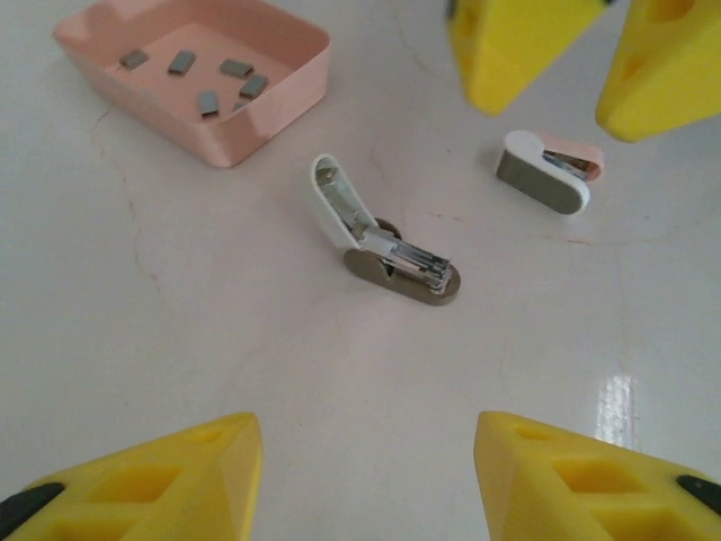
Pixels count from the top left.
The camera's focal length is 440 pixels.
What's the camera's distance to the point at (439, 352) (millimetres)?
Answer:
237mm.
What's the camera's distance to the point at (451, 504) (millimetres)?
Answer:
199mm.
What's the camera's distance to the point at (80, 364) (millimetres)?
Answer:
233mm.
